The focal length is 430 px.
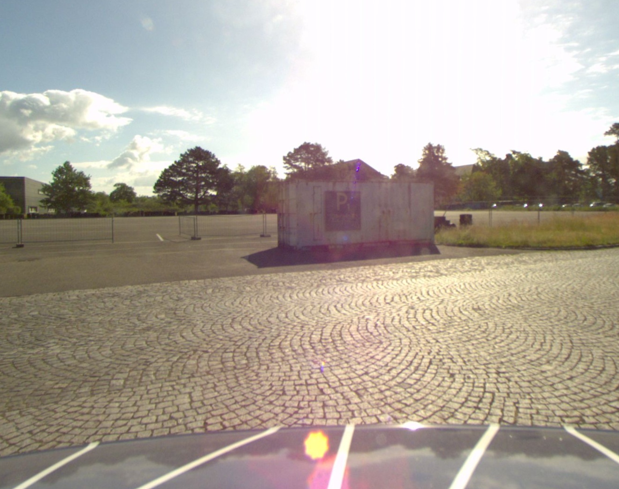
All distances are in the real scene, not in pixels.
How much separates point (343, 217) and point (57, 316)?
400 inches

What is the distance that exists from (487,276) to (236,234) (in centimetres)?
1730

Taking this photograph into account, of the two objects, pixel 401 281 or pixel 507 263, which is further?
pixel 507 263

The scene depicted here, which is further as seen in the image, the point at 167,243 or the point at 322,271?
the point at 167,243

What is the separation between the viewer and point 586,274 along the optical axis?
31.5ft

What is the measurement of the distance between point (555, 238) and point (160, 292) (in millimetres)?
15038

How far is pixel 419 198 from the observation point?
56.2ft

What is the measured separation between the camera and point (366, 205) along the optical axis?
53.6ft

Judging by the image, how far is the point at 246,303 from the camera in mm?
7949

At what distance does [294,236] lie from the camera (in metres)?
15.8

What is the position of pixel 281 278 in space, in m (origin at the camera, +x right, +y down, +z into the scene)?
(-0.62, 0.81, 10.85)

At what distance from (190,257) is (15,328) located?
8.53 m

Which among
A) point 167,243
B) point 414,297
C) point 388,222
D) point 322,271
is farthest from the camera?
point 167,243

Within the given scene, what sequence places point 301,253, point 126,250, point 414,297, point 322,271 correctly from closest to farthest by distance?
point 414,297 → point 322,271 → point 301,253 → point 126,250

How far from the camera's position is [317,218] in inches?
617

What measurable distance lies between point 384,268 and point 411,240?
5.44 m

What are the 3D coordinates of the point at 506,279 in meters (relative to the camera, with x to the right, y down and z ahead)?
(4.62, 0.81, 9.64)

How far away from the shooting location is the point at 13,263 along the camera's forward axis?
15339mm

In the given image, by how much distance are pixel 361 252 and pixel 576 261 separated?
23.0 ft

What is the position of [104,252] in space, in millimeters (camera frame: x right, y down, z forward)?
(-7723, 256, 17336)

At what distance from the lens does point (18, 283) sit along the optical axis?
36.1ft

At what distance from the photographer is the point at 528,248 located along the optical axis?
15.1 m

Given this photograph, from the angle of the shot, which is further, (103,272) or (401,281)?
(103,272)
